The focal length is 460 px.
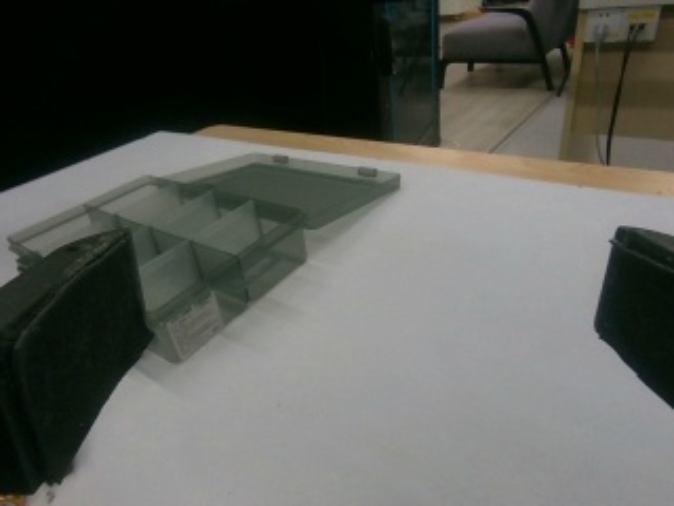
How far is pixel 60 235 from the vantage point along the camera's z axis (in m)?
0.37

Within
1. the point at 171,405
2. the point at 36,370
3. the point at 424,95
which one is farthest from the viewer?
the point at 424,95

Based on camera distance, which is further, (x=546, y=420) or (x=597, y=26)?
(x=597, y=26)

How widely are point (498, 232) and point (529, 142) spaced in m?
2.19

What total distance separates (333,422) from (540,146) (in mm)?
2296

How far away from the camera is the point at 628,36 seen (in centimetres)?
124.5

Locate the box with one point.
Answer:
(196, 230)

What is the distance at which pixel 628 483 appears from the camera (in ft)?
0.58

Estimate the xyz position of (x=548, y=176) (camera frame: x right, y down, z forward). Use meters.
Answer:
(0.213, -0.077, 0.459)

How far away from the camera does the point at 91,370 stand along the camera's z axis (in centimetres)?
7.0

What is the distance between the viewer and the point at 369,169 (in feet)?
1.49

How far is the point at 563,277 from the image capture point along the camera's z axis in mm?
292

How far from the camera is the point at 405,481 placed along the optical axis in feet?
0.63

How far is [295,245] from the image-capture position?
0.33 meters

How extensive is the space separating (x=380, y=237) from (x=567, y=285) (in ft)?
0.46

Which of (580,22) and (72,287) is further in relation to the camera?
(580,22)

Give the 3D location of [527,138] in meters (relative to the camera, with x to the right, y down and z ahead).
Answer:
(0.976, -0.588, 2.338)

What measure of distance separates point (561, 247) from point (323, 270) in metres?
0.17
